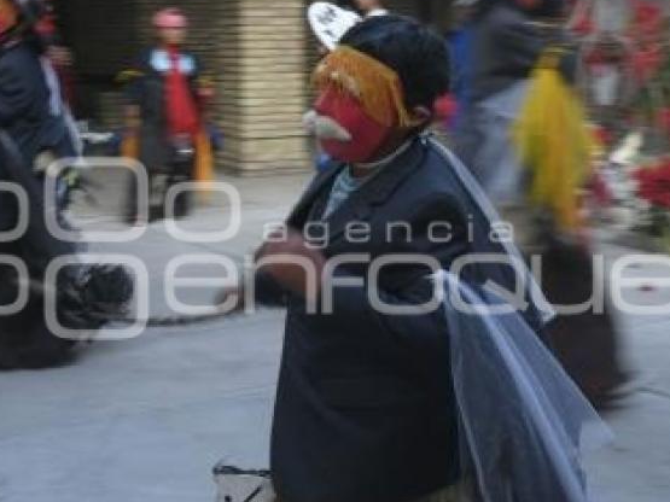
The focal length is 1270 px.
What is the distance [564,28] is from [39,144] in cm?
235

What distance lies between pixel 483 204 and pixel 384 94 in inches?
11.8

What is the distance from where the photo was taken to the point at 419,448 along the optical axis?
2414 mm

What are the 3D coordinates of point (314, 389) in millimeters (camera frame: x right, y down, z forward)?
(-39, 265, 2435)

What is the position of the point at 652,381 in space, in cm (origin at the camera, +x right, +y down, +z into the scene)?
(137, 57, 554)

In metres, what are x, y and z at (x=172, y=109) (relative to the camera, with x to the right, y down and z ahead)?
(-1.20, -1.04, 9.31)

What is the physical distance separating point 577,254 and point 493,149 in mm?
587

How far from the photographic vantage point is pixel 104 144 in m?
11.5

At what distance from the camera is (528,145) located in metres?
4.67

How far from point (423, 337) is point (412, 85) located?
49cm

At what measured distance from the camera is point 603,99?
9.38m

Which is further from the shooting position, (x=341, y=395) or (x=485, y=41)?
(x=485, y=41)

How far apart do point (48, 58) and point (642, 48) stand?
446 centimetres

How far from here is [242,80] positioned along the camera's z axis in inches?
453

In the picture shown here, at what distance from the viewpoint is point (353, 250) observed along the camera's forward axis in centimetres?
237

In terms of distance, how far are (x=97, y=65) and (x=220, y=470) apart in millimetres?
12361

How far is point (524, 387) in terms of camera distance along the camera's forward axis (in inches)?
87.9

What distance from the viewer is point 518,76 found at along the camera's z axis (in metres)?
5.11

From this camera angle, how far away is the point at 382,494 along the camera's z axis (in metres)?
2.41

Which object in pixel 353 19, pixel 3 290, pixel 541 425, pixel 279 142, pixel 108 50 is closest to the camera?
pixel 541 425

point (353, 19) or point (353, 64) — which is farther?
point (353, 19)

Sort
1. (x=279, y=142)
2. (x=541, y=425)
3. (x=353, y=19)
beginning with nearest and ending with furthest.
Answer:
(x=541, y=425) < (x=353, y=19) < (x=279, y=142)

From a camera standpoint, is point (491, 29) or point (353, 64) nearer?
point (353, 64)
